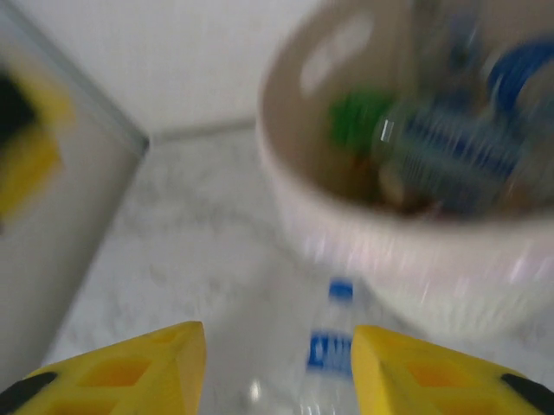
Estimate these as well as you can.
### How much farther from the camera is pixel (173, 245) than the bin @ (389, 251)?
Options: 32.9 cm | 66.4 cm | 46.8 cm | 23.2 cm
46.8 cm

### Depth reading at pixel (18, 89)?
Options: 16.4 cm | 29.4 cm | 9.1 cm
16.4 cm

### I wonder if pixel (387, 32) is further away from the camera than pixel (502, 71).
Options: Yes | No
Yes

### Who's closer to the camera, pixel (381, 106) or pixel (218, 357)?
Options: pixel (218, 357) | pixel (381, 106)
pixel (381, 106)

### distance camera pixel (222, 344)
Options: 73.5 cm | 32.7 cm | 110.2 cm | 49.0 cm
49.0 cm

